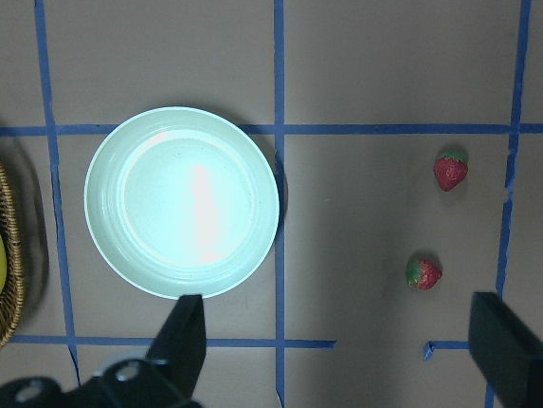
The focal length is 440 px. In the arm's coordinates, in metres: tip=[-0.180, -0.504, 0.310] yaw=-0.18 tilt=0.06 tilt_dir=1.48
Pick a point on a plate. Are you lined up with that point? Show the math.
Plate: pixel (181, 205)
Spot straight below the gripper: (323, 192)
Gap right in the picture ~ -0.149 m
Gap up in the picture ~ -0.011 m
Picture right, in the arm's axes = (cos(yaw), sin(yaw)) = (cos(-0.18), sin(-0.18)) = (0.984, -0.179)
Picture up, in the arm's axes = (-sin(yaw), cos(yaw)) = (0.179, 0.984)
Move = gap right * picture right + gap up * picture up = -0.149 * (0.984, -0.179) + (-0.011) * (0.179, 0.984) = (-0.149, 0.016) m
New position = tip + move = (-0.180, -0.504) + (-0.149, 0.016) = (-0.329, -0.488) m
Length of the move = sqrt((-0.149)**2 + 0.016**2) = 0.150 m
Lined up (within 0.02 m)? 0.150 >= 0.02, so no
